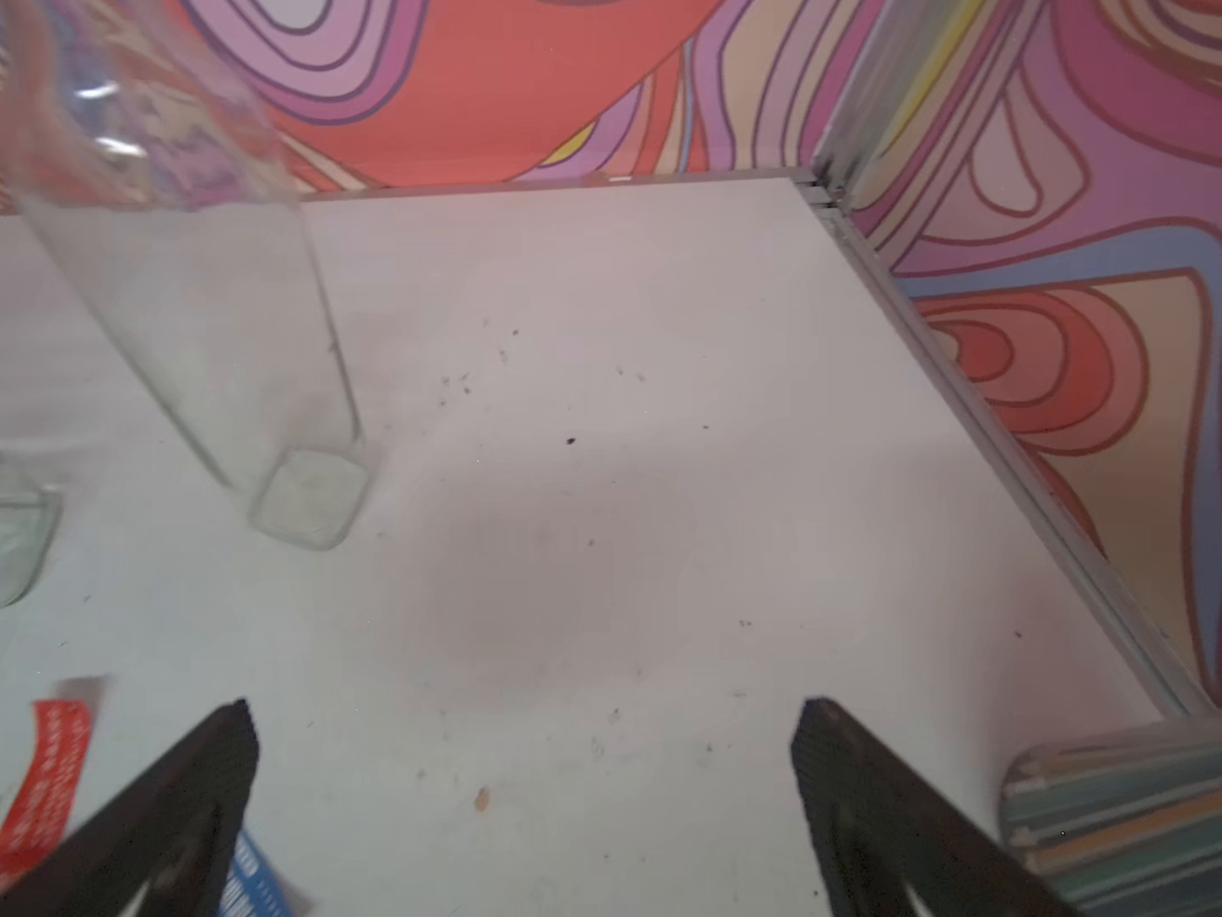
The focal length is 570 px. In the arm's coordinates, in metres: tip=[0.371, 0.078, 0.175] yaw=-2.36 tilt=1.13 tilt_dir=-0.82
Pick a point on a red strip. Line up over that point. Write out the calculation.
Red strip: pixel (36, 820)
Going straight down, the gripper lands at: (501, 821)
Gap right in the picture ≈ -0.177 m
Gap up in the picture ≈ -0.003 m
Picture right, in the arm's axes = (cos(yaw), sin(yaw)) = (cos(-2.36), sin(-2.36)) = (-0.710, -0.704)
Picture up, in the arm's axes = (-sin(yaw), cos(yaw)) = (0.704, -0.710)
Move = gap right × picture right + gap up × picture up = -0.177 × (-0.710, -0.704) + (-0.003) × (0.704, -0.710) = (0.124, 0.127) m
Goal = tip + move = (0.371, 0.078) + (0.124, 0.127) = (0.495, 0.205) m
Distance to move = √(0.124² + 0.127²) = 0.177 m
Lined up before the move (within 0.02 m)? 0.177 ≥ 0.02, so no
